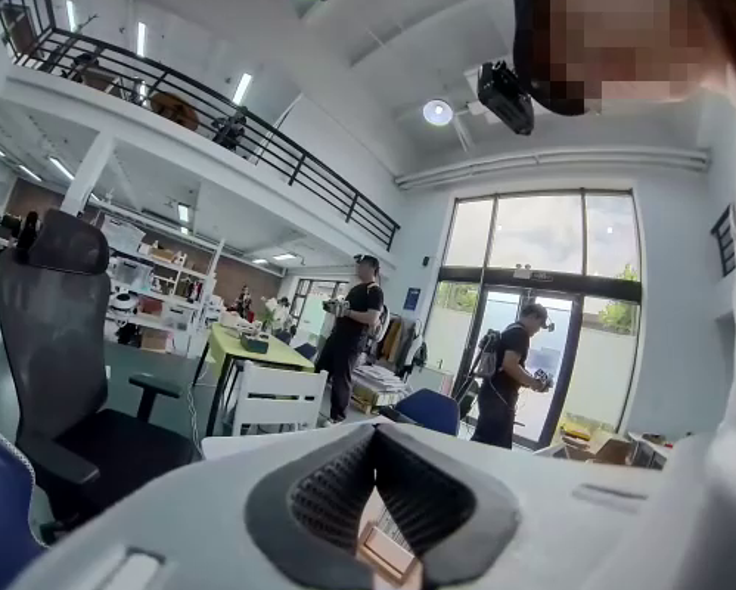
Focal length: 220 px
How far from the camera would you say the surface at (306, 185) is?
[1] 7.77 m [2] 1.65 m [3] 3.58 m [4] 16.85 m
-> 3
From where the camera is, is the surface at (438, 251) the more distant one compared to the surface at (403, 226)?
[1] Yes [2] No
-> 2
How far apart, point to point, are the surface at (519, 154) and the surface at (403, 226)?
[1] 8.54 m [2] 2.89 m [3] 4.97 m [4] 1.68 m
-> 2
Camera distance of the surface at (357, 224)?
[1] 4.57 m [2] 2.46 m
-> 1
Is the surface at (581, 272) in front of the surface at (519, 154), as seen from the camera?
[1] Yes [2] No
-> 1
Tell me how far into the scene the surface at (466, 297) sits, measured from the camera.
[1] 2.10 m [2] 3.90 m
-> 2
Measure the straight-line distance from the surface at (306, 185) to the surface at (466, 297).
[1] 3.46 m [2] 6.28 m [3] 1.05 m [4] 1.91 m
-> 1
